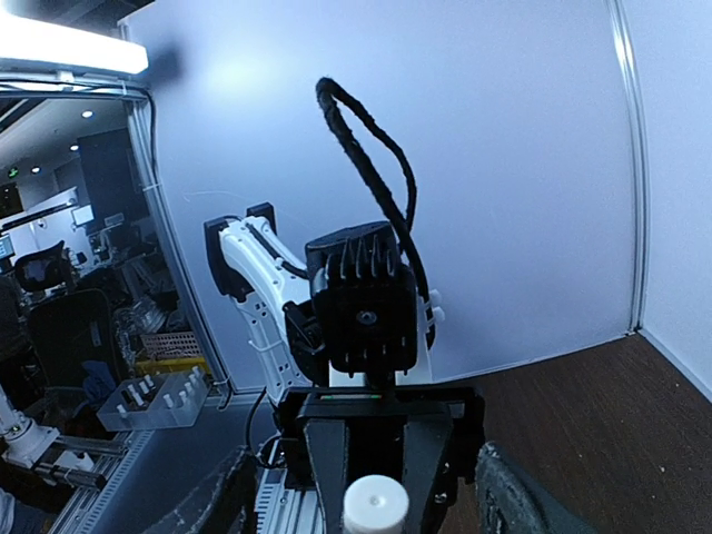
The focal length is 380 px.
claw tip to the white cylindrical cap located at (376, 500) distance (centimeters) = 1.7
